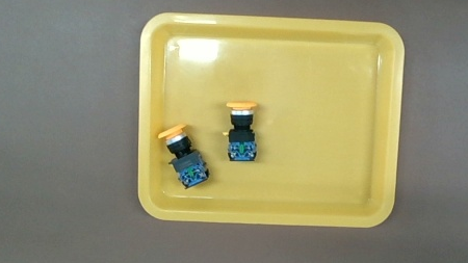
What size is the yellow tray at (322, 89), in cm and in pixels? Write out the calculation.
Real span ≈ 34.0 cm
Edge pixels: (139, 115), (400, 126)
Apparent span = √((400 − 139)² + (126 − 115)²) = 261 px
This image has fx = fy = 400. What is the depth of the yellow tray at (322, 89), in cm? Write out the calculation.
Distance from the camera = focal length × real span ÷ apparent span = 400 × 34.0 ÷ 261 = 52.1 cm
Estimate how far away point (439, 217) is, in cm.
55.7
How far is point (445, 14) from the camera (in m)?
0.536
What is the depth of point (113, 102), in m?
0.538
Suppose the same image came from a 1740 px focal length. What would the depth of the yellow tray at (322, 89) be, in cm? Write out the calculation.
Distance from the camera = focal length × real span ÷ apparent span = 1740 × 34.0 ÷ 261 = 226.7 cm
